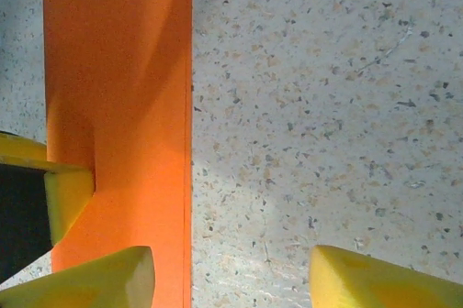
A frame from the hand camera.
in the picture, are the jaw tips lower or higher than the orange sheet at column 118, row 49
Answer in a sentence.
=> In the picture, the jaw tips appear lower than the orange sheet at column 118, row 49.
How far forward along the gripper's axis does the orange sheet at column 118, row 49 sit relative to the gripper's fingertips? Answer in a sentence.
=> In the pointing direction, the distance still to close between the jaws and the orange sheet at column 118, row 49 is 4.6 inches.
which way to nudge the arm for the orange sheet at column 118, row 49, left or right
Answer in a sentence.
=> From the hand's current position, the orange sheet at column 118, row 49 is to the left.
